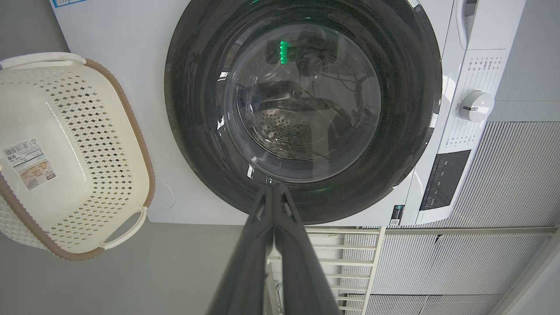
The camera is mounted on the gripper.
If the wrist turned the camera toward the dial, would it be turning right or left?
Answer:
Right
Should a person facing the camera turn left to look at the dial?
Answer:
Yes
